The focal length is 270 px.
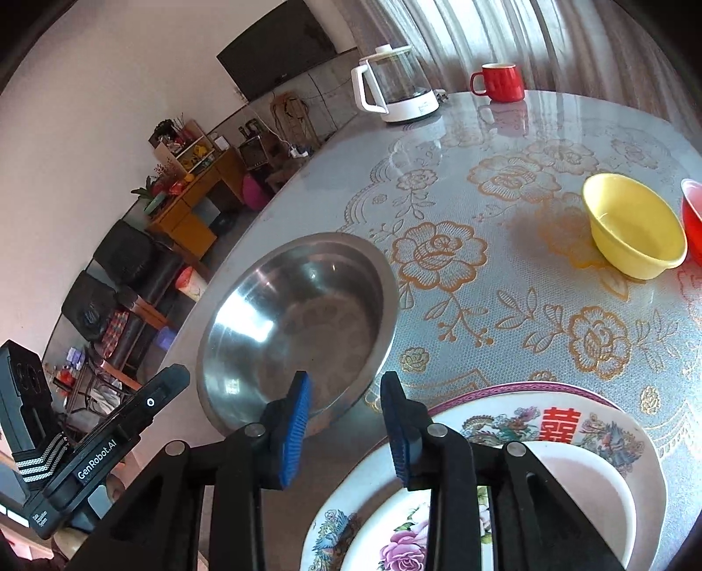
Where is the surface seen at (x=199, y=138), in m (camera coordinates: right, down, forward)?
(-1.645, -1.915, 2.289)

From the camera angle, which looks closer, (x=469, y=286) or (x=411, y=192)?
(x=469, y=286)

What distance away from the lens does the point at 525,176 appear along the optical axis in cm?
23.2

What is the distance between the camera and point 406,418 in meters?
0.084

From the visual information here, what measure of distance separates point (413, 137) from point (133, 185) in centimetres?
296.8

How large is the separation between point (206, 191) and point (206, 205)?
384 millimetres

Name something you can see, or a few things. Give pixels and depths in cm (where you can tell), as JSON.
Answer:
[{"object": "stacked plates", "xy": [549, 435], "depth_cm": 8.7}, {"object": "yellow bowl", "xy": [632, 224]}]

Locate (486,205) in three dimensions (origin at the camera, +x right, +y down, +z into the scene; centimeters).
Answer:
(14.4, -10.4, 23.4)

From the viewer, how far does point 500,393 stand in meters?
0.108

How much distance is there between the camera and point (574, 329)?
0.135 metres

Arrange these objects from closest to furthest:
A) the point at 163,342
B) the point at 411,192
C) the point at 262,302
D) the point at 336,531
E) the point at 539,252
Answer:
the point at 336,531
the point at 539,252
the point at 262,302
the point at 411,192
the point at 163,342

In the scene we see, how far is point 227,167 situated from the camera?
7.751ft

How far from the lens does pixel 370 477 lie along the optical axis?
11.4 centimetres

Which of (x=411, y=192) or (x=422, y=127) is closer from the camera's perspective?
(x=411, y=192)

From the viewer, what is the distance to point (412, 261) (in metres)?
0.235

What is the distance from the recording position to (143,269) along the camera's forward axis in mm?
2037

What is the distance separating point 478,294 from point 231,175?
9.613ft

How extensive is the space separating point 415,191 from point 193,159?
312.9 centimetres
